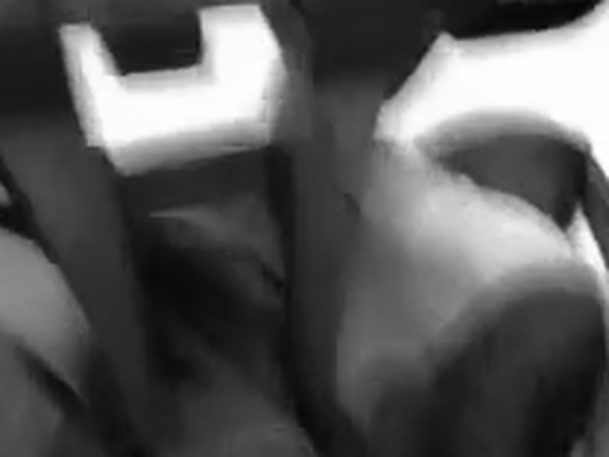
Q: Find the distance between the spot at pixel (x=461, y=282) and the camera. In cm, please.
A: 15.2
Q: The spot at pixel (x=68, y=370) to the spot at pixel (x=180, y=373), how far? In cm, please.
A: 2.0
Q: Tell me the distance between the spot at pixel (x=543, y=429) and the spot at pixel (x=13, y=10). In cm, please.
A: 9.8
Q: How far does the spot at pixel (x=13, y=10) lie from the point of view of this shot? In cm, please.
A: 14.0
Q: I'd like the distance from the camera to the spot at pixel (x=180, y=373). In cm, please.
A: 14.6
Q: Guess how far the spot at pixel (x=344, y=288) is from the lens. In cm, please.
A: 15.4
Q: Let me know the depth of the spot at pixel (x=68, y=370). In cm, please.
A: 15.2
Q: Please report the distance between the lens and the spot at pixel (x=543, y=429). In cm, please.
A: 14.0
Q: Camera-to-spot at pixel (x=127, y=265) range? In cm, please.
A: 14.9
